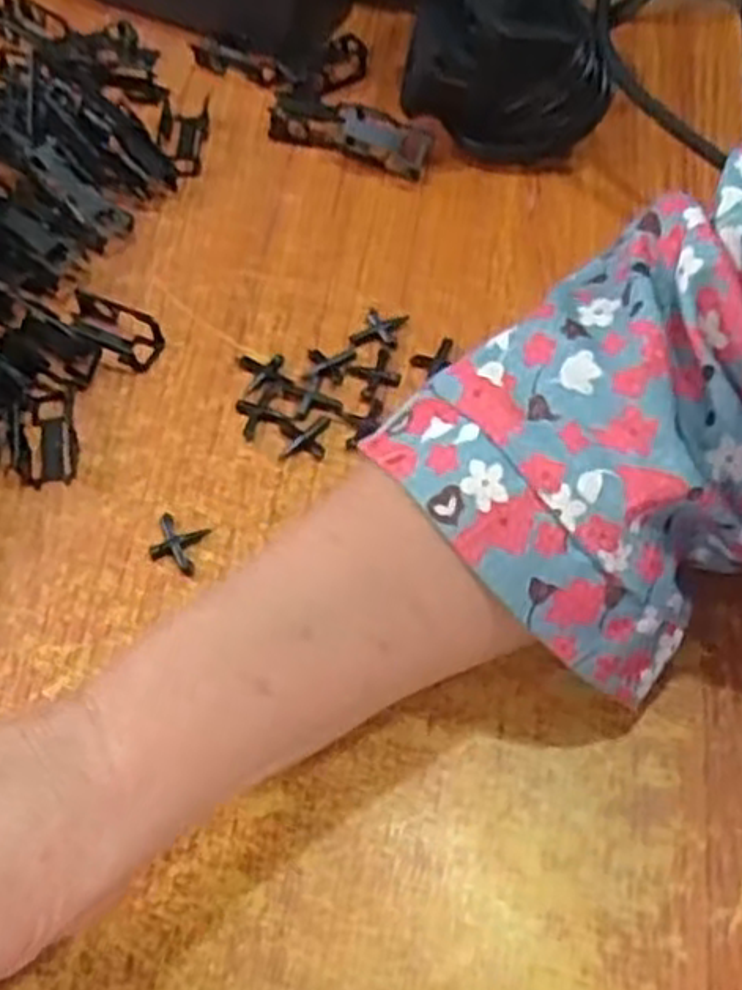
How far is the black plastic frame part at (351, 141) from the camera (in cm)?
44.5
